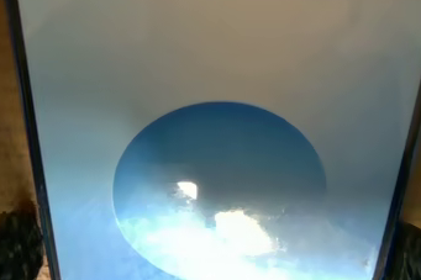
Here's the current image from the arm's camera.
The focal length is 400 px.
Q: How far away does the phone at pixel <231, 105> sit from the point where this was shot in inches? Tell me briefly.
A: Looks like 2.9 in.
Q: Which way and how far, horizontally and vertically, to line the fingers up with the phone at pixel <231, 105> in inches? Answer in a sentence.
A: Shift it 0.2 in to the right and 1.6 in up.
